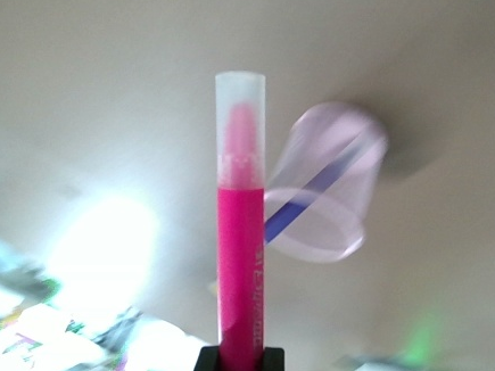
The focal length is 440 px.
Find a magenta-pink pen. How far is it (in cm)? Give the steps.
Position in the image: (239, 90)
Endpoints: (217, 265), (263, 265)
Apparent size = 263 − 217 = 46 px
Actual size ≈ 1.4 cm
Distance from the camera = focal length × actual size ÷ apparent size = 440 × 1.4 ÷ 46 = 13.4 cm
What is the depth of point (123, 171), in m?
0.60
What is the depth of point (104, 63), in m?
0.42
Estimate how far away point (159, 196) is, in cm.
62.6
